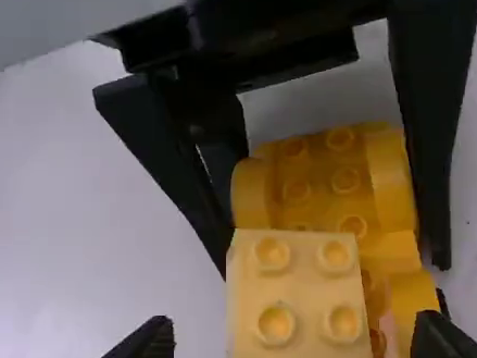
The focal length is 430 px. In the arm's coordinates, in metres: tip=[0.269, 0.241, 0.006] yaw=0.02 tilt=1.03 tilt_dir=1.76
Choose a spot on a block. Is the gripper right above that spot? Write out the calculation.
Block: pixel (299, 336)
Spot straight below the gripper: (295, 337)
Gap right in the picture ≈ 0.001 m
Gap up in the picture ≈ -0.001 m
Picture right, in the arm's axes = (cos(yaw), sin(yaw)) = (cos(0.02), sin(0.02)) = (1.000, 0.020)
Picture up, in the arm's axes = (-sin(yaw), cos(yaw)) = (-0.020, 1.000)
Move = gap right × picture right + gap up × picture up = 0.001 × (1.000, 0.020) + (-0.001) × (-0.020, 1.000) = (0.001, -0.001) m
Target = tip + move = (0.269, 0.241) + (0.001, -0.001) = (0.270, 0.240) m
Distance to move = √(0.001² + (-0.001)²) = 0.001 m
Lined up (within 0.02 m)? 0.001 < 0.02, so yes
